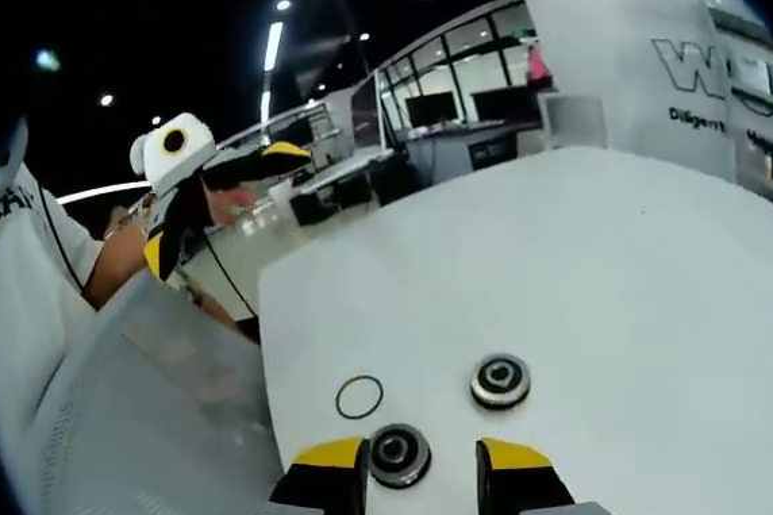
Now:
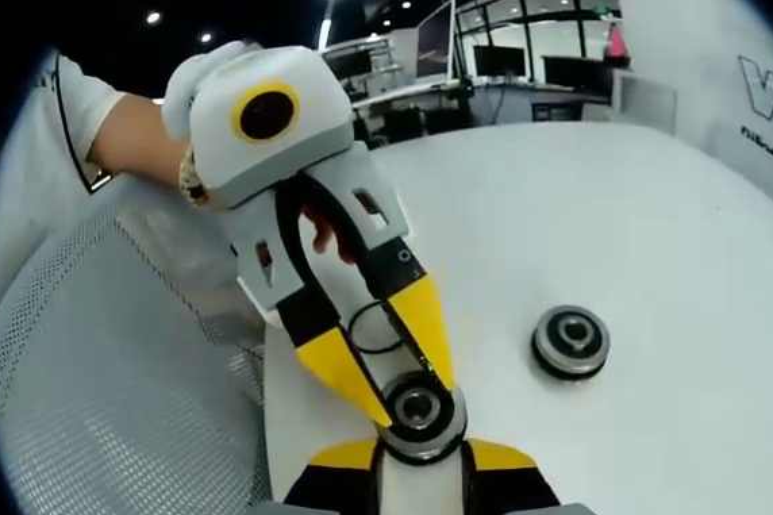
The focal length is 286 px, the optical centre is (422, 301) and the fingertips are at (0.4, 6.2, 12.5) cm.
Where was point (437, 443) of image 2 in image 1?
[410, 471]
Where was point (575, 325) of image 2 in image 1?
[498, 369]
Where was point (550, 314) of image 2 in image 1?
[480, 364]
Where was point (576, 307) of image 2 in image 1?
[501, 354]
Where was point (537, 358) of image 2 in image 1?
[474, 398]
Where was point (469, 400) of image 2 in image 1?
[429, 438]
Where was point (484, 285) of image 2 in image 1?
[431, 349]
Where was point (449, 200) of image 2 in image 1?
[397, 278]
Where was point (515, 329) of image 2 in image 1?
[458, 379]
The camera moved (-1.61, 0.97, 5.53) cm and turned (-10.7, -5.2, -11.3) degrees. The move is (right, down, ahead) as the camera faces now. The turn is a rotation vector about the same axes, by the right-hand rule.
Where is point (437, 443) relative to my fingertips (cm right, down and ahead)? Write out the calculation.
Same point in image 1: (410, 471)
Lens distortion: too large to triangulate
Depth ≈ 10.6 cm
Right of the camera ≈ 0.6 cm
Down from the camera ≈ 5.8 cm
From the fingertips = (right, down, depth) − fingertips = (0.6, 5.8, 10.6) − (0.4, 6.2, 12.5) = (0.2, -0.4, -1.9) cm
Between the fingers? yes
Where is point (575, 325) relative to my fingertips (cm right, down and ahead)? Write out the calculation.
Same point in image 1: (498, 369)
Lens distortion: too large to triangulate
Depth ≈ 13.2 cm
Right of the camera ≈ 7.9 cm
Down from the camera ≈ 1.2 cm
From the fingertips = (right, down, depth) − fingertips = (7.9, 1.2, 13.2) − (0.4, 6.2, 12.5) = (7.5, -5.0, 0.7) cm
Between the fingers? no
